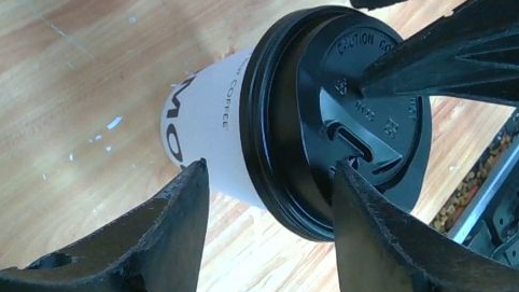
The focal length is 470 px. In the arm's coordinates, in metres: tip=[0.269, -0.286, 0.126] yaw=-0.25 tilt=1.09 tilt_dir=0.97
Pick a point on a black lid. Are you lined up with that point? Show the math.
Black lid: at (311, 125)
Going straight down, the gripper lands at: (259, 172)
Gap right in the image ≈ 0.014 m
Gap up in the image ≈ 0.016 m
Image right, in the arm's axes = (cos(yaw), sin(yaw)) = (cos(-0.25), sin(-0.25)) = (0.969, -0.247)
Image up, in the arm's axes = (-sin(yaw), cos(yaw)) = (0.247, 0.969)
Move = gap right · image right + gap up · image up = 0.014 · (0.969, -0.247) + 0.016 · (0.247, 0.969) = (0.018, 0.012) m
New position = tip + move = (0.269, -0.286) + (0.018, 0.012) = (0.287, -0.274) m
Distance to move = √(0.018² + 0.012²) = 0.022 m
Lined up (within 0.02 m)? 0.022 ≥ 0.02, so no
